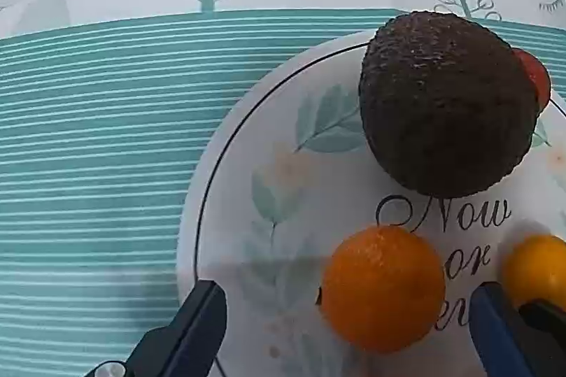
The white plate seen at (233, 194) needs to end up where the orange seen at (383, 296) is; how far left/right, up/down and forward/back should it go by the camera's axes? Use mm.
51 millimetres right / 27 millimetres down / 35 millimetres back.

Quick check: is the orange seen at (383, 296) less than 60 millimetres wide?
Yes.

